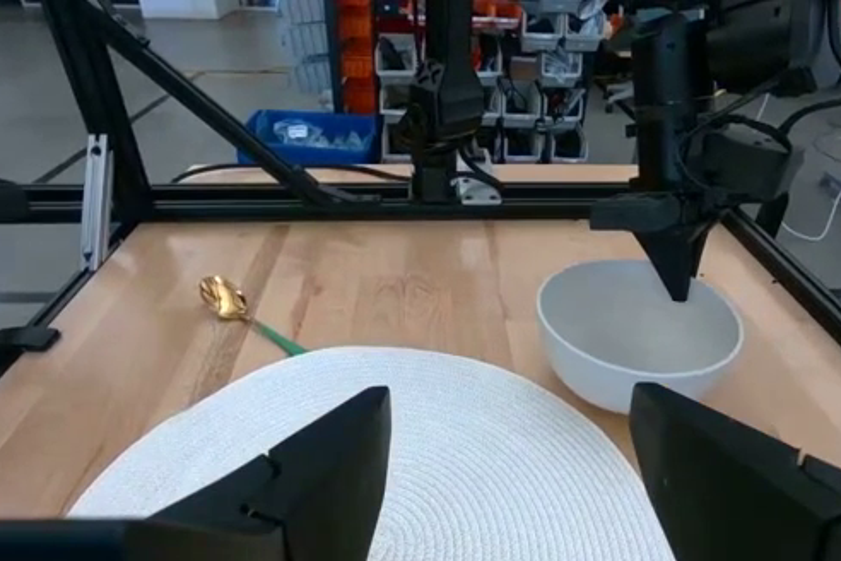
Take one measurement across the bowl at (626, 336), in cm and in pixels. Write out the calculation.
Real size ≈ 15.0 cm
Edge pixels: (546, 349), (736, 313)
Size in pixels = √((736 - 546)² + (349 - 313)²) = 193 px
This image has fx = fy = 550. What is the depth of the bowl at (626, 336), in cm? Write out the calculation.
Distance from the camera = focal length × real size / size in pixels = 550 × 15.0 / 193 = 42.7 cm
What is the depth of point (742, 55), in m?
0.353
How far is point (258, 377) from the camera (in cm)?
43.3
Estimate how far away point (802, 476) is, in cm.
6.6
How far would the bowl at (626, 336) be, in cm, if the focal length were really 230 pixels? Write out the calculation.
Distance from the camera = focal length × real size / size in pixels = 230 × 15.0 / 193 = 17.9 cm
